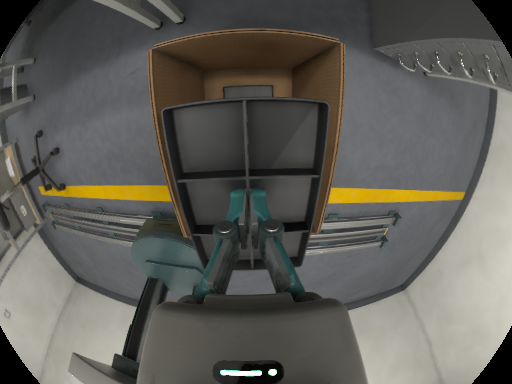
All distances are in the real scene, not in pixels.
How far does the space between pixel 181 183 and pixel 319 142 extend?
112mm

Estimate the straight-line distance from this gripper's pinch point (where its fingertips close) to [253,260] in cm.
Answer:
8.4

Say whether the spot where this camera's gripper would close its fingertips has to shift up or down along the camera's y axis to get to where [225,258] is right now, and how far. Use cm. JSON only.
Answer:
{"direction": "down", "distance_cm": 1.9}

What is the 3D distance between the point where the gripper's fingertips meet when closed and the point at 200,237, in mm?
72

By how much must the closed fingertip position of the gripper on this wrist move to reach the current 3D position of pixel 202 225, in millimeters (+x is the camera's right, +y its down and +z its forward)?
(-47, 18, 27)

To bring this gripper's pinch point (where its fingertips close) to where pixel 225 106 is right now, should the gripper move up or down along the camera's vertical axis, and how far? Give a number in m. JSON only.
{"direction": "up", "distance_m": 0.074}

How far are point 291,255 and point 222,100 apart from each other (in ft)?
0.57

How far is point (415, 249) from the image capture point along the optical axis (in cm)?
113.8

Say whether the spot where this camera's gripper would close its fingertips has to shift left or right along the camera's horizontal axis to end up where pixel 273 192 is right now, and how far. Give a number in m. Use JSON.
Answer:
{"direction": "right", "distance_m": 0.020}

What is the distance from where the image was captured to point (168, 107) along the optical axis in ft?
0.31

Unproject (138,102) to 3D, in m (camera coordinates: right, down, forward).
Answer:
(-0.457, -0.348, 0.506)

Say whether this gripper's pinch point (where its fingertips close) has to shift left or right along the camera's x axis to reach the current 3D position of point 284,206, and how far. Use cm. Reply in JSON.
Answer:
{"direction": "right", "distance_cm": 3.1}

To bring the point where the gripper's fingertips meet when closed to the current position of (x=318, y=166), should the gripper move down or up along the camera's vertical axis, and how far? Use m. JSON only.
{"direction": "up", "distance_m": 0.034}

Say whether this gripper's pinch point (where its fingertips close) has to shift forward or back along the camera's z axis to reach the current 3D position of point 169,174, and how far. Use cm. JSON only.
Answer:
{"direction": "forward", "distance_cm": 16.4}

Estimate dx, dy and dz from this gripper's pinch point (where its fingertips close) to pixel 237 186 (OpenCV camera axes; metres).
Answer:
(-0.010, -0.019, 0.008)

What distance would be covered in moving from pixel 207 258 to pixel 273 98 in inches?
7.04

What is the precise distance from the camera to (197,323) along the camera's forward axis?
41mm

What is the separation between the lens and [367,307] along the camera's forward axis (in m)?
1.46

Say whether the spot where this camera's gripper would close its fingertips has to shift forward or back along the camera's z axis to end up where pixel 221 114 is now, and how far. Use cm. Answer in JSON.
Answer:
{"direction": "back", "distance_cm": 2.2}

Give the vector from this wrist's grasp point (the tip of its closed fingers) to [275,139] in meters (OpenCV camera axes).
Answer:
(0.020, -0.053, -0.012)
